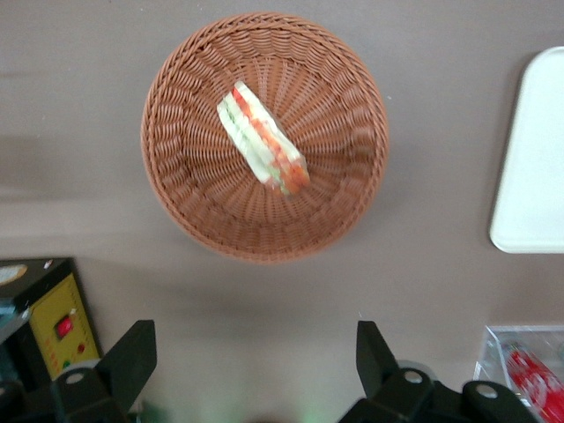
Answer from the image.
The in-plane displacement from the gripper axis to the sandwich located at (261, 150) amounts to 10 millimetres left and 87 millimetres up.
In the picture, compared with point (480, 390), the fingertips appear higher.
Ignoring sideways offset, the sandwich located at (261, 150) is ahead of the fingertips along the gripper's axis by 200 millimetres.
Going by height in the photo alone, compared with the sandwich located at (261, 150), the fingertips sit lower.
